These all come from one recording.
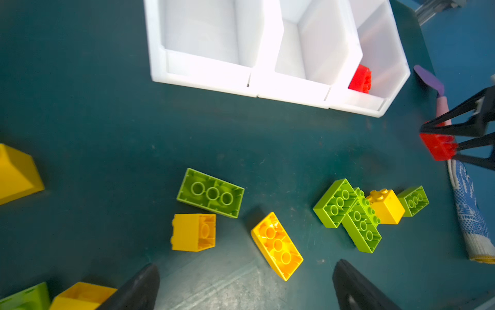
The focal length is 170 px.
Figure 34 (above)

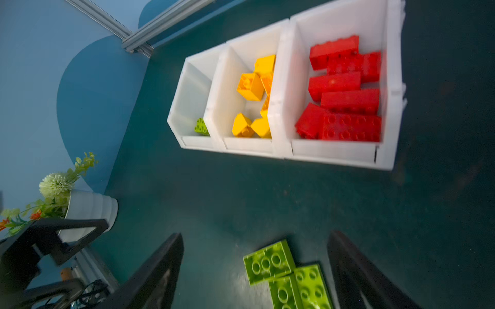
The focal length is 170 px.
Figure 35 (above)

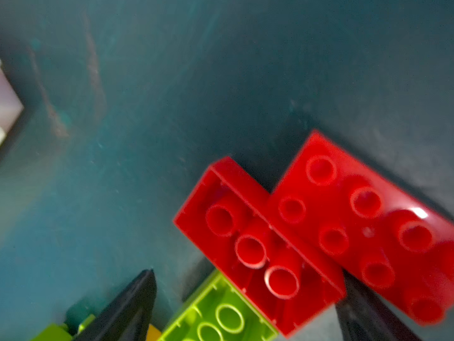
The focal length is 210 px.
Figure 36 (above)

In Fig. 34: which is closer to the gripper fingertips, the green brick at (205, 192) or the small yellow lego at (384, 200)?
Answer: The green brick
